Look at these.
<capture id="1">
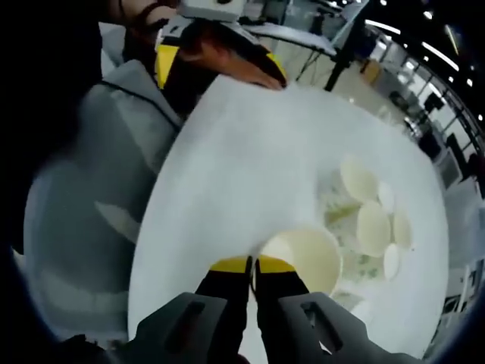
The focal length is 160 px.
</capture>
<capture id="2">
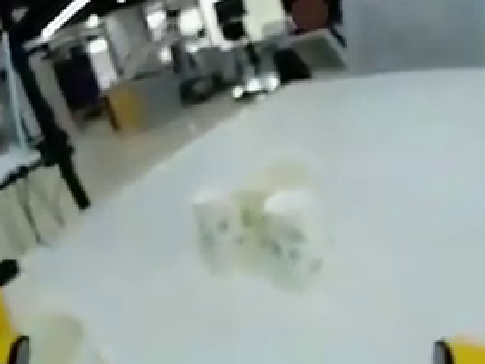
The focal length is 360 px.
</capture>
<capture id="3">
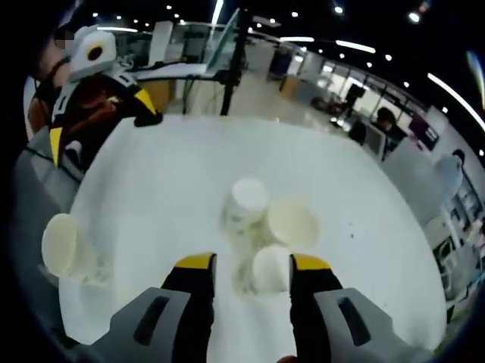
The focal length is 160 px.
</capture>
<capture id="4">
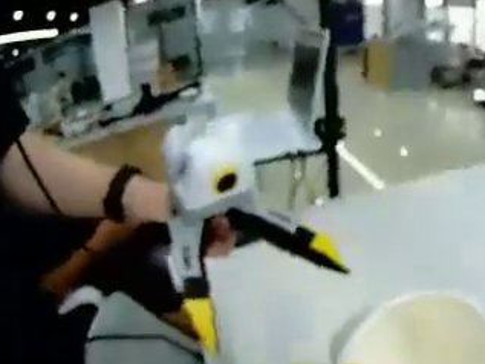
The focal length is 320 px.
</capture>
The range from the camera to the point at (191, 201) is 288mm.
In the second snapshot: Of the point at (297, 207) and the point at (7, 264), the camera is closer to the point at (297, 207).
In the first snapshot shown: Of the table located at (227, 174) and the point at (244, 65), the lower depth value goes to the table located at (227, 174).
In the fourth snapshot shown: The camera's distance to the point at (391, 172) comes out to 2450mm.
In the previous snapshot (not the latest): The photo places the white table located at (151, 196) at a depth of 247mm.
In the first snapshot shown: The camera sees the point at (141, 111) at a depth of 201mm.
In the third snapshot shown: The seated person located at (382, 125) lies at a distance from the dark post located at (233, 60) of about 1728mm.
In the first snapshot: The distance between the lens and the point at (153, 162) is 244mm.
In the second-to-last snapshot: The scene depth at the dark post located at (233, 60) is 491mm.
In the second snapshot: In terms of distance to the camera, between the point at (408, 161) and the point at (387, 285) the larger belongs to the point at (408, 161).
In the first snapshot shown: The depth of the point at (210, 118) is 302mm.
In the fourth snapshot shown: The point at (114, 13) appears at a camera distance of 5016mm.
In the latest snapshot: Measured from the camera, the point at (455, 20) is 3964mm away.
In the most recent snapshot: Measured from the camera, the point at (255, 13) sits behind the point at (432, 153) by 2819mm.
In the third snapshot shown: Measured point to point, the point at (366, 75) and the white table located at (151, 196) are 5966mm apart.
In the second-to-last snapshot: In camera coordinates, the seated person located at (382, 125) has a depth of 1255mm.
